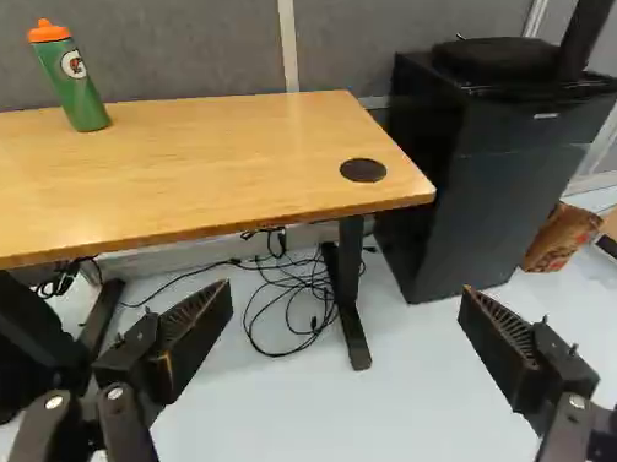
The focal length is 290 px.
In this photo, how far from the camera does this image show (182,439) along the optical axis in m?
0.862

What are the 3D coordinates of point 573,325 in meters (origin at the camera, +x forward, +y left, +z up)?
(0.981, -0.992, -0.357)

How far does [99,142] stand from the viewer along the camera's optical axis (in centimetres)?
69.2

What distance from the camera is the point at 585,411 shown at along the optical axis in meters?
0.091

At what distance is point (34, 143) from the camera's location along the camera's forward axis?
69.7cm

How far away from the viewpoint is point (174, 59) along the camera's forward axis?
2.813ft

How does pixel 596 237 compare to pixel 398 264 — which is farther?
pixel 596 237

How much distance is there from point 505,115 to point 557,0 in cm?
73.0

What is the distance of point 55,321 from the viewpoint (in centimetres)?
90.9

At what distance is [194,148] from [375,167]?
0.390 meters

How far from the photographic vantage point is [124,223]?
0.483 m

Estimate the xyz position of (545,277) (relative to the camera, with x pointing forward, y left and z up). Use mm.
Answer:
(1142, -1017, -202)

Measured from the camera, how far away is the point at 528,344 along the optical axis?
11.7 centimetres

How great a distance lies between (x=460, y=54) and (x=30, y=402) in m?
1.538

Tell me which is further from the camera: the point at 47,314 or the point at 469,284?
the point at 469,284

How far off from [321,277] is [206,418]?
596 millimetres

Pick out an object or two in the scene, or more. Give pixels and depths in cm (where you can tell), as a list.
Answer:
- bench [223,164]: 60.3 cm
- cables [297,306]
- grey partition [406,0]: 83.4 cm

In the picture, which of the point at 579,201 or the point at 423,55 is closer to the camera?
the point at 423,55
